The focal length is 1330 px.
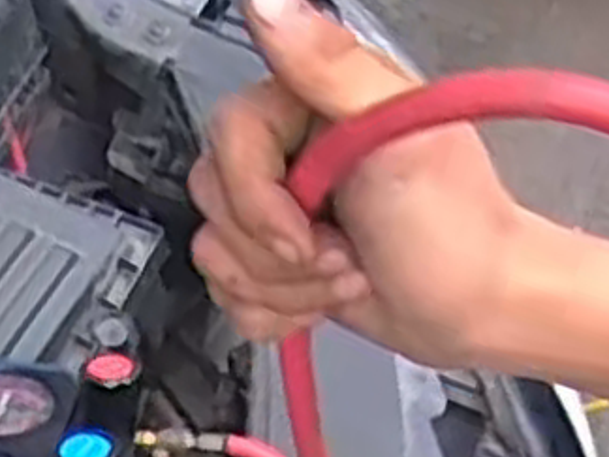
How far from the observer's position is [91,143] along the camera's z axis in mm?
1142

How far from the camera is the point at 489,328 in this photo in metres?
0.363

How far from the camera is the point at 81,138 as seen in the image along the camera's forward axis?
1.140 m

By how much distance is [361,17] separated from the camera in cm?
102.9

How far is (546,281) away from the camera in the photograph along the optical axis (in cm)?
36.0

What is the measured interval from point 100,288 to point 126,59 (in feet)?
0.627

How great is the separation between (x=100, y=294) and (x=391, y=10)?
1645mm

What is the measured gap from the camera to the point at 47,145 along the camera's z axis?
1.146 metres

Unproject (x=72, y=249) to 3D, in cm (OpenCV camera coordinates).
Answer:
(-14.7, 1.3, 86.7)

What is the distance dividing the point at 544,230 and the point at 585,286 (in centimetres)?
2.0

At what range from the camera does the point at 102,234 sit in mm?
883

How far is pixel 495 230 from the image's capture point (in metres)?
0.354

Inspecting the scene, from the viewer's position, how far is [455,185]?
1.137 ft

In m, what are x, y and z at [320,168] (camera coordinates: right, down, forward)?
(0.004, -0.015, 0.344)

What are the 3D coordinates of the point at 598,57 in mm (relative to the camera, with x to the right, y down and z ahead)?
(570, -332, 2550)
